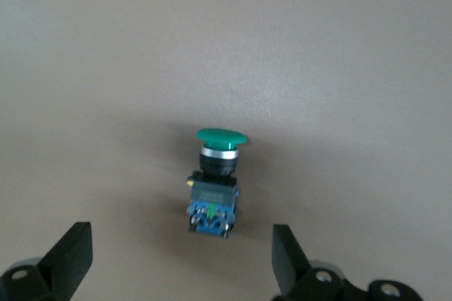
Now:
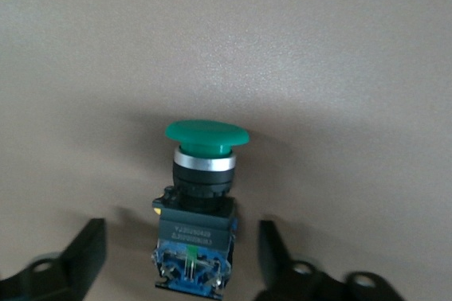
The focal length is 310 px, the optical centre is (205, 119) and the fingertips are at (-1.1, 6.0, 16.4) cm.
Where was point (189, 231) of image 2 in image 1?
[210, 195]
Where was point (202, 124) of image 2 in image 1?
[217, 130]
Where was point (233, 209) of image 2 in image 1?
[236, 183]
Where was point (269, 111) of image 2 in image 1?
[266, 126]
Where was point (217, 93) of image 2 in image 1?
[226, 111]
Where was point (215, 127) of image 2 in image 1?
[226, 132]
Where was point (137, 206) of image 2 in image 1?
[167, 187]
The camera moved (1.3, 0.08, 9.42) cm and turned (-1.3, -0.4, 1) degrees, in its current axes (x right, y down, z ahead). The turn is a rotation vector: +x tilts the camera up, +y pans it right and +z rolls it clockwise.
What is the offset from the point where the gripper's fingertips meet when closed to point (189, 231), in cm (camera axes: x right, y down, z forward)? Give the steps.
In image 1: (210, 195)
Lens distortion: small
Corrected for the turn = (210, 195) rotated by (1.3, 0.4, -1) degrees = (213, 187)
Shift in y = 187 - 231 = -44 px
Pixels from centre = 187 - 119 = 68 px
Depth = (focal length * move down - pixels from centre * move ahead) / shift = (310 * 0.08 - 68 * 9.42) / (-44) = (24.8 - 640.56) / (-44) = -615.76 / (-44) = 14.0 cm
Right of the camera = (x - centre x) * depth / focal length = (189 - 205) * 14.0 / 310 = -0.7 cm
Down from the camera = (y - centre y) * depth / focal length = (231 - 119) * 14.0 / 310 = 5.1 cm
Offset = (right, down, depth) - fingertips = (-0.7, 5.1, 14.0) - (-1.1, 6.0, 16.4) = (0.4, -0.9, -2.4) cm
Between the fingers? maybe
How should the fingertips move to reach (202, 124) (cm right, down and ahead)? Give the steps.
In image 1: (217, 130)
Lens distortion: small
Corrected for the turn = (217, 130) rotated by (1.3, 0.4, -1) degrees = (219, 123)
Shift in x = 219 - 202 = 17 px
Pixels from centre = 219 - 205 = 14 px
Depth = (focal length * move right - pixels from centre * move ahead) / shift = (310 * 1.3 - 14 * 9.42) / 17 = (403 - 131.88) / 17 = 271.12 / 17 = 15.9 cm
Right of the camera = (x - centre x) * depth / focal length = (202 - 205) * 15.9 / 310 = -0.2 cm
Down from the camera = (y - centre y) * depth / focal length = (124 - 119) * 15.9 / 310 = 0.3 cm
Offset = (right, down, depth) - fingertips = (-0.2, 0.3, 15.9) - (-1.1, 6.0, 16.4) = (0.9, -5.7, -0.5) cm
Between the fingers? no
